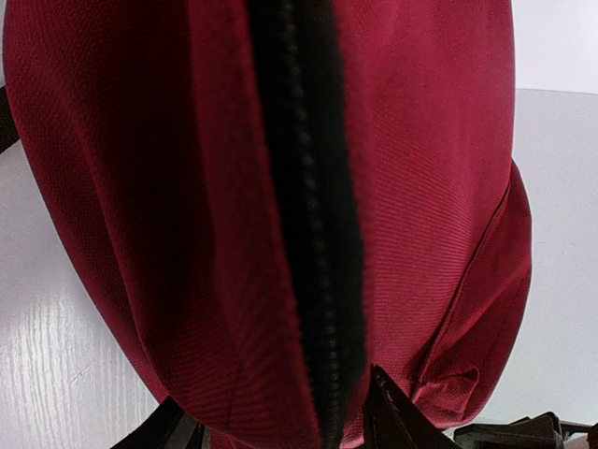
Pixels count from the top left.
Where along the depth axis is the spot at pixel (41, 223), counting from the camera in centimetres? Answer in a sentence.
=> It's 10.7 centimeters away.
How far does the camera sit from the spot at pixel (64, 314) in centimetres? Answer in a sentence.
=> The spot at pixel (64, 314) sits about 11.6 centimeters away.
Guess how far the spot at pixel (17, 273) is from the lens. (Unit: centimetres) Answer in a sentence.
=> That's 9.8 centimeters.
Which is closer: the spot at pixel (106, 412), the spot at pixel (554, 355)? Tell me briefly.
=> The spot at pixel (106, 412).
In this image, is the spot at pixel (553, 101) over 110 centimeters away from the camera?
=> no
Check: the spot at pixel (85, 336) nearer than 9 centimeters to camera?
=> no
